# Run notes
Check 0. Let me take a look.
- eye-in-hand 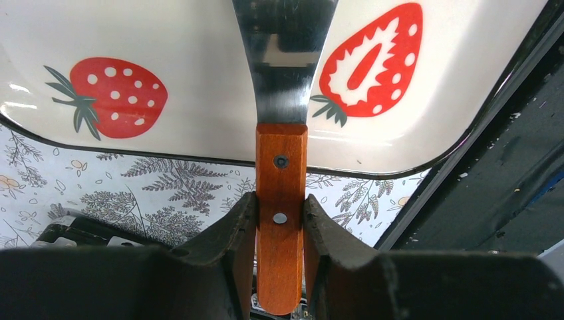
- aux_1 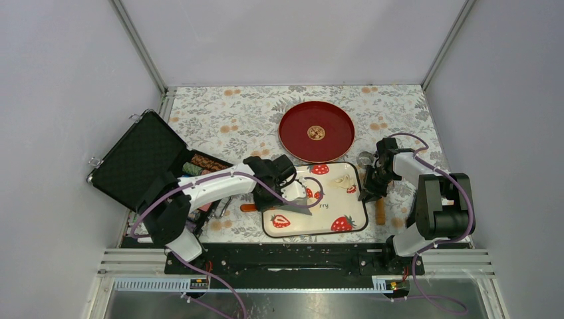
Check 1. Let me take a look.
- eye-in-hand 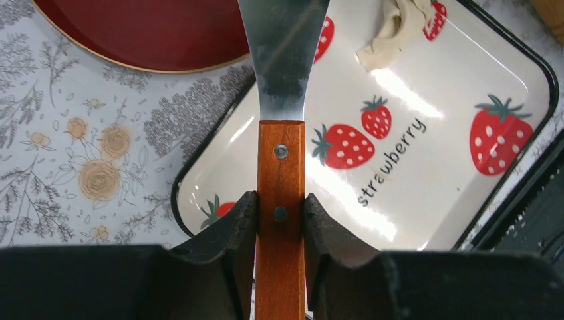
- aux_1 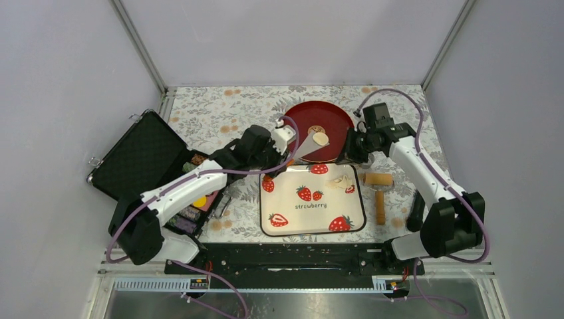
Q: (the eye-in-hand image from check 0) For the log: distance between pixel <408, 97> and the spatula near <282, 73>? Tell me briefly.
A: A string stretched from pixel <408, 97> to the spatula near <282, 73> would measure 7.4 centimetres.
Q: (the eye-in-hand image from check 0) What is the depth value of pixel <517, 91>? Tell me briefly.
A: The camera sees pixel <517, 91> at a depth of 15.6 centimetres.
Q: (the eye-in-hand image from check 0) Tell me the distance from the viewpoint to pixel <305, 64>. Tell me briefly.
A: Seen from the camera, pixel <305, 64> lies at a depth of 12.3 centimetres.
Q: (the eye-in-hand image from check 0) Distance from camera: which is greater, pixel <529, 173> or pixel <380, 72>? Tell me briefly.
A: Depth comparison of pixel <529, 173> and pixel <380, 72>: the farther is pixel <529, 173>.
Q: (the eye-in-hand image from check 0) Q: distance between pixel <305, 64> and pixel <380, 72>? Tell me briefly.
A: The 3D distance between pixel <305, 64> and pixel <380, 72> comes to 4.6 centimetres.
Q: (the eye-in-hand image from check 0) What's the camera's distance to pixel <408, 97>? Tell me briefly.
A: From where the picture was taken, pixel <408, 97> is about 15.3 centimetres away.
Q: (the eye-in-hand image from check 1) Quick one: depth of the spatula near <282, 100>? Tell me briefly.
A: The spatula near <282, 100> is at a depth of 14.4 centimetres.
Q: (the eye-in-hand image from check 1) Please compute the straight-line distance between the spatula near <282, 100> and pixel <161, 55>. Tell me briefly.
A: The actual distance between the spatula near <282, 100> and pixel <161, 55> is close to 19.3 centimetres.
